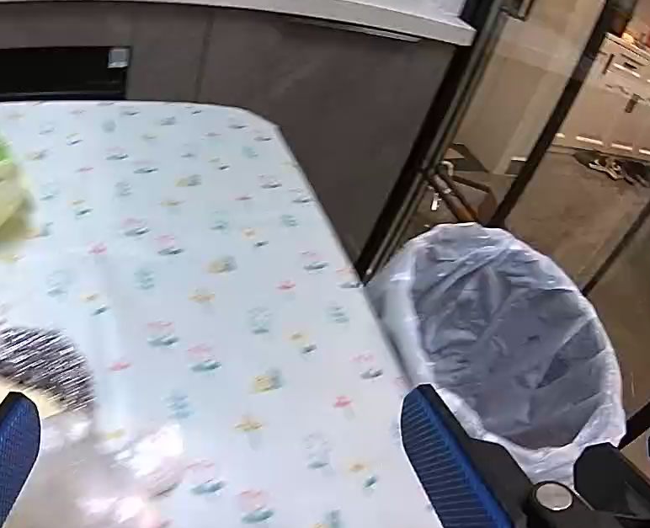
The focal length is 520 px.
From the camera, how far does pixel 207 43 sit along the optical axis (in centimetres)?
75.8

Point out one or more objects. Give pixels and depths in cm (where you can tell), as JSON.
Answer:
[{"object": "clear bag", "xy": [510, 343]}, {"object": "flowered tablecloth", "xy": [215, 292], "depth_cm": 35.0}, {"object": "steel scourer", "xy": [47, 368], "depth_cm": 23.0}]

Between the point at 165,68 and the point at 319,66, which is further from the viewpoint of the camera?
the point at 319,66

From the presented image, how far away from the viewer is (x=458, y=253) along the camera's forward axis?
1.634ft

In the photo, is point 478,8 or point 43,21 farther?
point 478,8

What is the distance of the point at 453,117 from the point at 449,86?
0.267 ft

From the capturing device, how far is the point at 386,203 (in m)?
1.259

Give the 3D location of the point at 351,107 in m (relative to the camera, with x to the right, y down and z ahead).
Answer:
(0.058, -0.302, 0.978)

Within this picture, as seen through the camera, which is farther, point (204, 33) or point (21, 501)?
point (204, 33)

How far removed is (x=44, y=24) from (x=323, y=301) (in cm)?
59.5

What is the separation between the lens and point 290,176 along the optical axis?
0.477 m

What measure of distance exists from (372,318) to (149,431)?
0.182m

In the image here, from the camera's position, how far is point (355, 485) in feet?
0.928

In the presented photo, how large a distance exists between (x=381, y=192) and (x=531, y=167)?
15.20 inches

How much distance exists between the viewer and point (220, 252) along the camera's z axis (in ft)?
1.239

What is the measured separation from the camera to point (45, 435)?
0.156 metres

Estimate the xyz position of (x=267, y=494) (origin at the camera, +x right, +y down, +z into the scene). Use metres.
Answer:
(-0.027, 0.125, 0.262)

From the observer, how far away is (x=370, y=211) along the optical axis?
48.94 inches
